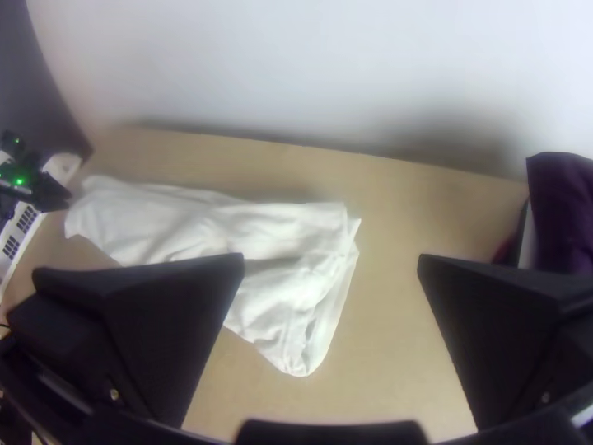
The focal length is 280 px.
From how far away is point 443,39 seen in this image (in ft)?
1.074

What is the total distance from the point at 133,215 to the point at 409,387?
19.18 inches

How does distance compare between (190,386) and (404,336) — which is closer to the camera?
(190,386)

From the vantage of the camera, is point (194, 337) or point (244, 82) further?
point (244, 82)

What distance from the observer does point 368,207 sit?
1.282 feet

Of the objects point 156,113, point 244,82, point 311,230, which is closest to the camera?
point 311,230

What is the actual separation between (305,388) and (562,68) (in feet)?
1.960

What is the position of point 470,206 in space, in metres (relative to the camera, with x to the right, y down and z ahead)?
(0.251, -0.018, 0.355)

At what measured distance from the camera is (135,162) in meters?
0.576

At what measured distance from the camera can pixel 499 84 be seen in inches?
13.51

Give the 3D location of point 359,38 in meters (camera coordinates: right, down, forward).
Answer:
(0.097, -0.303, 0.387)

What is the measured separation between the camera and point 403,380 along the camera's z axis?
25.3 centimetres

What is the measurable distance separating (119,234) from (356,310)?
0.398 metres

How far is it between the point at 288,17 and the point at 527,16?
401mm

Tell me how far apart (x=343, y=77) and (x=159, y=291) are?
19.95 inches

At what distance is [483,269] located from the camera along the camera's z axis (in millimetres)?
65

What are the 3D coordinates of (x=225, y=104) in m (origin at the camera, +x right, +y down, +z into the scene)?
(-0.181, -0.281, 0.634)

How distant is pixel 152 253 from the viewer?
0.398 meters

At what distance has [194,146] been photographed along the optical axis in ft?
1.832

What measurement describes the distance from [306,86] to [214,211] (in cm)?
31.7

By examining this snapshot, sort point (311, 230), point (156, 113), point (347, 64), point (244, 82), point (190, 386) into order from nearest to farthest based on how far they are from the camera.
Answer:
point (190, 386)
point (311, 230)
point (347, 64)
point (244, 82)
point (156, 113)

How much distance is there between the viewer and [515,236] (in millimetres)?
279

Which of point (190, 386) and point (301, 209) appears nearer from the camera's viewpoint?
point (190, 386)
